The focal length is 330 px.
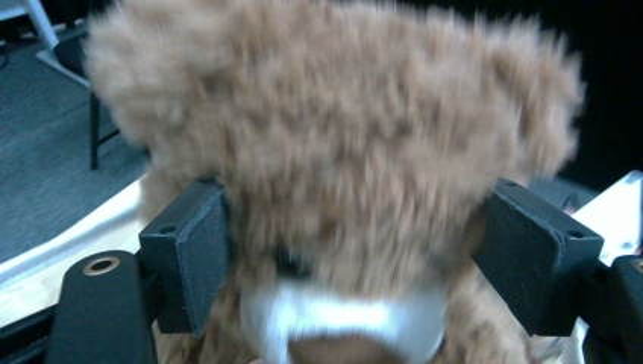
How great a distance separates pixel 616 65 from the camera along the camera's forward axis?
1010mm

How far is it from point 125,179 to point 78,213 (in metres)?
0.176

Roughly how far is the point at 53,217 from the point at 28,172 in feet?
0.806

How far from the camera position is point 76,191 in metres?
1.096

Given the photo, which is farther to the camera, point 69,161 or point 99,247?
point 69,161

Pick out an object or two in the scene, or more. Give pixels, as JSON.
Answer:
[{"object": "brown fur", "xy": [334, 143]}]

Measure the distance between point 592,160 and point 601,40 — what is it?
1.433ft

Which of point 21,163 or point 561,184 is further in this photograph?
point 561,184

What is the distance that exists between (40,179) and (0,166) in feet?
0.509

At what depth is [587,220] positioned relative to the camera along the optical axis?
273 millimetres

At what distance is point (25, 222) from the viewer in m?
1.001

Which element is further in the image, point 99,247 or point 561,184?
point 561,184

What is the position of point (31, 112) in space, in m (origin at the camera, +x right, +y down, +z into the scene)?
(-1.165, -0.280, 1.310)

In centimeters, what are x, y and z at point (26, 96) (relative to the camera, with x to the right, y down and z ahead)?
(-123.3, -36.2, 136.5)

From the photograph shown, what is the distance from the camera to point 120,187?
113.0 cm

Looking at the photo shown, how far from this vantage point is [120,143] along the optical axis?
1264 millimetres

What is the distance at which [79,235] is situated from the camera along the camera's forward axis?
35.3 cm

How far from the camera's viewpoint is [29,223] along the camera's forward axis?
1000 mm
